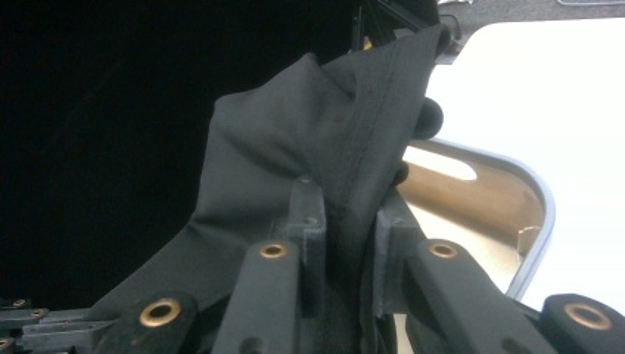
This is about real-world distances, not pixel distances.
The spot at 521,198 lies at a distance from the spot at 385,251 of about 6.5 inches.
The distance between the camera and the spot at 468,33 comes out to 50.5 inches.
For the spot at 459,111 versus the spot at 383,157, closer to the camera is the spot at 383,157.
In this image, the depth of the spot at 504,117 is roughly 12.0 inches.
